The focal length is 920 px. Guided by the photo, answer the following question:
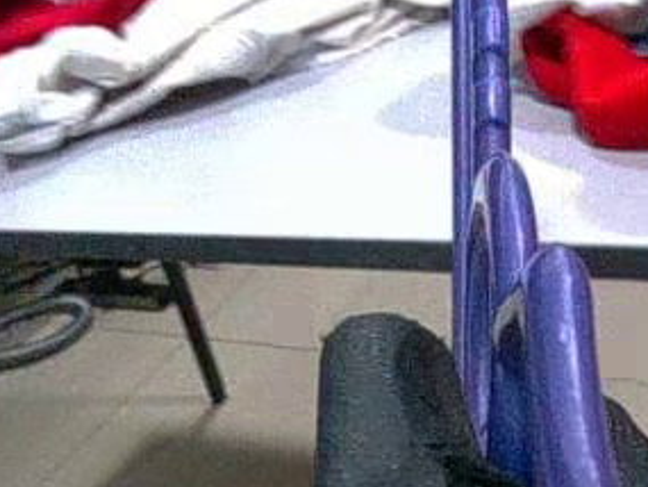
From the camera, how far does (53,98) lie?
0.604m

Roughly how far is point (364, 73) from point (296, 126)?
0.084 m

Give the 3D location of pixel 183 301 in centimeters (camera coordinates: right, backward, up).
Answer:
(-21.2, -143.1, -9.1)

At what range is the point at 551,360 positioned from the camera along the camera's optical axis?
0.074 metres

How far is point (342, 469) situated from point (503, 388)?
0.027 metres

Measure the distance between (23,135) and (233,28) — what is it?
15.2 centimetres

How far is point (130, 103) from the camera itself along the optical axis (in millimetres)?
624

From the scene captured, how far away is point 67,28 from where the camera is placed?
2.115ft

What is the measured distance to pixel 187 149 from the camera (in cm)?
56.6

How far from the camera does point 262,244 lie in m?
0.429

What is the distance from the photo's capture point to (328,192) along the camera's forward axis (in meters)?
0.458

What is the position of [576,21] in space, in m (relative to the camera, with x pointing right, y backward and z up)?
(0.124, -0.451, 0.108)

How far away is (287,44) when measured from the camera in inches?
25.09

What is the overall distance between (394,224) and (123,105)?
0.283m

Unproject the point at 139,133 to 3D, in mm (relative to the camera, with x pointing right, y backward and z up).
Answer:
(-118, -621, 70)

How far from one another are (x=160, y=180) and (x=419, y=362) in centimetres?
46.0

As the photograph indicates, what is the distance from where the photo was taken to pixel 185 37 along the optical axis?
637 mm
